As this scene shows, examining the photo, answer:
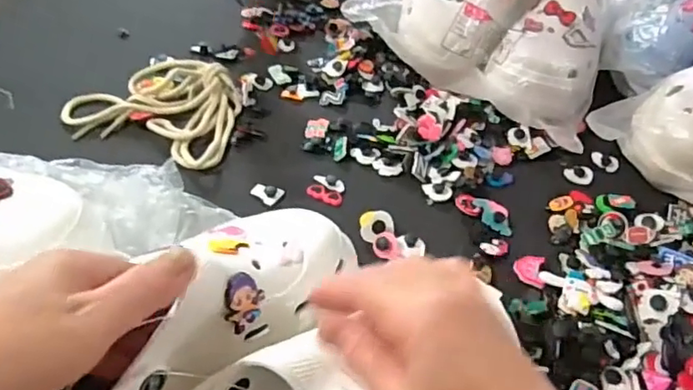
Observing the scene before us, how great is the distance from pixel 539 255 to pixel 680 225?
0.473ft

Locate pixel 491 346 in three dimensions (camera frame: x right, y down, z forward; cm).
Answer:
(5.9, 6.2, 23.2)

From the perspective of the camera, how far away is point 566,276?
1.450 ft

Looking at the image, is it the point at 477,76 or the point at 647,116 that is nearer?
the point at 647,116

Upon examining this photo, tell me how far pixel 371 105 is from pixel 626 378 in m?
0.392

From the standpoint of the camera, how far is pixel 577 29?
592 mm

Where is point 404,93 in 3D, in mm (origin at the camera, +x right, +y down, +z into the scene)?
(67, -114, 645)

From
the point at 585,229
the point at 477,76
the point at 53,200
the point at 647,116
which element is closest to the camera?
the point at 53,200

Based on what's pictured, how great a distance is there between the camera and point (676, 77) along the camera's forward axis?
21.53 inches

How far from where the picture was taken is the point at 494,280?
465 millimetres

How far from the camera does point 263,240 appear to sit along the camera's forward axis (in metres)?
0.385

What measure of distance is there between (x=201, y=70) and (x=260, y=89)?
6.4 centimetres

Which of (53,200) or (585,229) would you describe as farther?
(585,229)

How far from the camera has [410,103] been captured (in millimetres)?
639

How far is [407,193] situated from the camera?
54.3 centimetres

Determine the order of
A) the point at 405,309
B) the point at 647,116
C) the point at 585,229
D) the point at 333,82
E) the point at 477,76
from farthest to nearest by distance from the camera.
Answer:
the point at 333,82
the point at 477,76
the point at 647,116
the point at 585,229
the point at 405,309

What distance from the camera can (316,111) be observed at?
2.097ft

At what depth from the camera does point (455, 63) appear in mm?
620

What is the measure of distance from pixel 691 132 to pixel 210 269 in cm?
43.9

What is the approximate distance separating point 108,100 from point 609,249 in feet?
1.687

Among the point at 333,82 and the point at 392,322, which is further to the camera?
the point at 333,82

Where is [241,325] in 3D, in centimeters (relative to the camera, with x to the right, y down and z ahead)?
(-5.6, 7.2, 33.3)

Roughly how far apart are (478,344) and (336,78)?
1.616 feet
